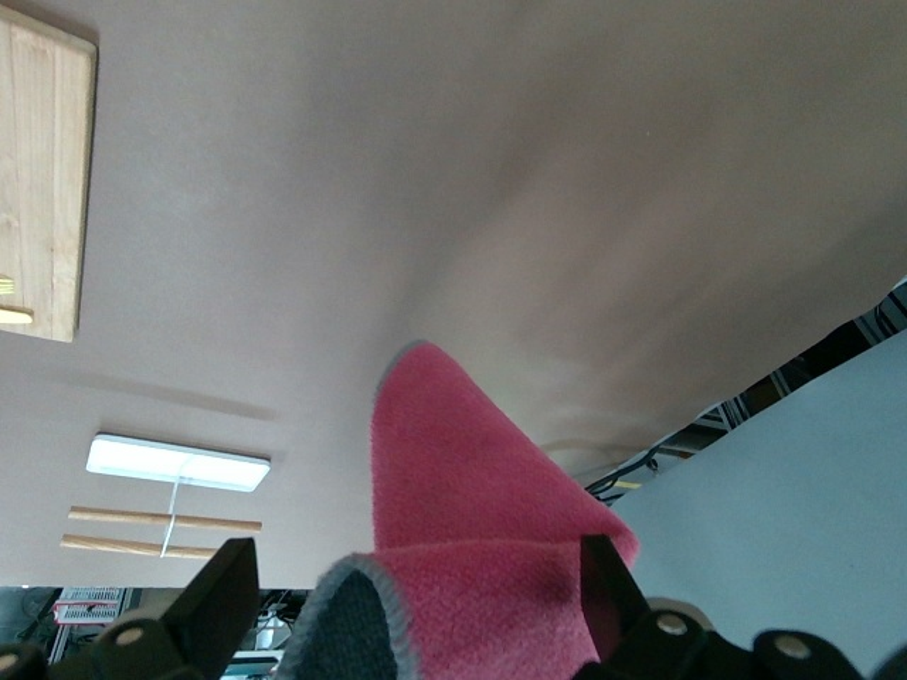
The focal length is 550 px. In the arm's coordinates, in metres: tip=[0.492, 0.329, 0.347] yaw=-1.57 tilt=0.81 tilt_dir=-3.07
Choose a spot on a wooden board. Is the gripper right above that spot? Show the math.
Wooden board: at (36, 172)
Where the gripper would land: (398, 31)
Offset right in the image ≈ -0.281 m
Offset up in the image ≈ -0.083 m
Image right, in the arm's axes = (cos(yaw), sin(yaw)) = (cos(-1.57), sin(-1.57)) = (0.001, -1.000)
Image up, in the arm's axes = (-sin(yaw), cos(yaw)) = (1.000, 0.001)
Move = offset right · image right + offset up · image up = -0.281 · (0.001, -1.000) + (-0.083) · (1.000, 0.001) = (-0.083, 0.281) m
New position = tip + move = (0.492, 0.329) + (-0.083, 0.281) = (0.409, 0.610) m
Length of the move = √((-0.083)² + 0.281²) = 0.293 m
Lined up (within 0.02 m)? 0.293 ≥ 0.02, so no
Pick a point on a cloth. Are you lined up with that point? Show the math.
Cloth: at (468, 490)
Where the gripper would land: (398, 31)
Offset right in the image ≈ 0.017 m
Offset up in the image ≈ -0.024 m
Image right, in the arm's axes = (cos(yaw), sin(yaw)) = (cos(-1.57), sin(-1.57)) = (0.001, -1.000)
Image up, in the arm's axes = (-sin(yaw), cos(yaw)) = (1.000, 0.001)
Move = offset right · image right + offset up · image up = 0.017 · (0.001, -1.000) + (-0.024) · (1.000, 0.001) = (-0.024, -0.017) m
New position = tip + move = (0.492, 0.329) + (-0.024, -0.017) = (0.468, 0.312) m
Length of the move = √((-0.024)² + (-0.017)²) = 0.029 m
Lined up (within 0.02 m)? 0.029 ≥ 0.02, so no
